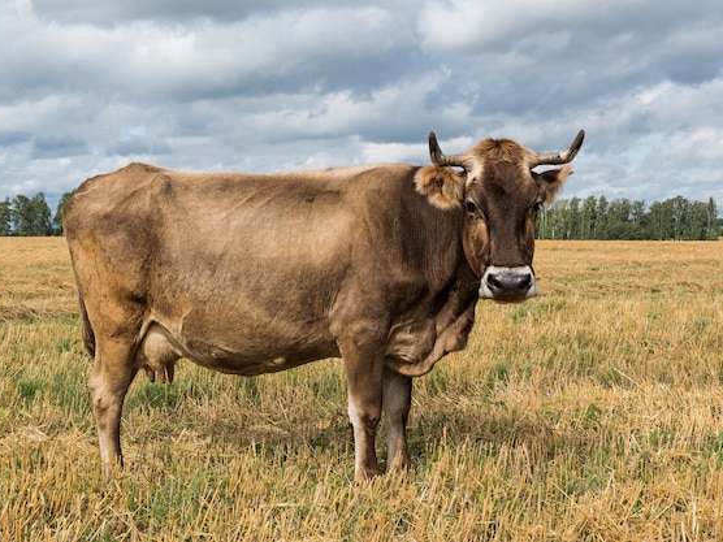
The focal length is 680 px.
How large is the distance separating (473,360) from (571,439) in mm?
2622

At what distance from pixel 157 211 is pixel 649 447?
460 centimetres

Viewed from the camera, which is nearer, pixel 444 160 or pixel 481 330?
pixel 444 160

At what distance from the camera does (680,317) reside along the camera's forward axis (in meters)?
11.7

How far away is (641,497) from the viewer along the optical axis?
4.87 metres

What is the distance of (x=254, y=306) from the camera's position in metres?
5.27

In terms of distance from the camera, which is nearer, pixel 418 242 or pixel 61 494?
pixel 61 494

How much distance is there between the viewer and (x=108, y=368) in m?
5.65

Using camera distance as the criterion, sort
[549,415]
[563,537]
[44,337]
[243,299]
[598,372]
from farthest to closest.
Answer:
1. [44,337]
2. [598,372]
3. [549,415]
4. [243,299]
5. [563,537]

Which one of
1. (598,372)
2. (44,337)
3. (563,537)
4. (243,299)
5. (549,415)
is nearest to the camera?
(563,537)

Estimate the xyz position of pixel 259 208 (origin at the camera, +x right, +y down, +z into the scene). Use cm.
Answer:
(-83, -50, 551)

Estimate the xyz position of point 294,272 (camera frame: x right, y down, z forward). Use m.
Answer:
(-0.52, 0.01, 5.25)

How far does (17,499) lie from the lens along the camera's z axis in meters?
4.11

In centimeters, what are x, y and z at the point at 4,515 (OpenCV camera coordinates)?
(-208, 142, 395)

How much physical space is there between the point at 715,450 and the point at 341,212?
12.6ft

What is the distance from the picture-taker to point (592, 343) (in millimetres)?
10130

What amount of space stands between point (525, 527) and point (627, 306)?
9.89 metres

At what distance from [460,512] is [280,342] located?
1.84 metres

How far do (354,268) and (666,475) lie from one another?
279 centimetres

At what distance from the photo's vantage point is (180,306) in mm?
5429

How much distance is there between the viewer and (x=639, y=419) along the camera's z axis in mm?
6668

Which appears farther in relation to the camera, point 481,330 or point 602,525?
point 481,330

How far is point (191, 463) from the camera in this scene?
5450 mm
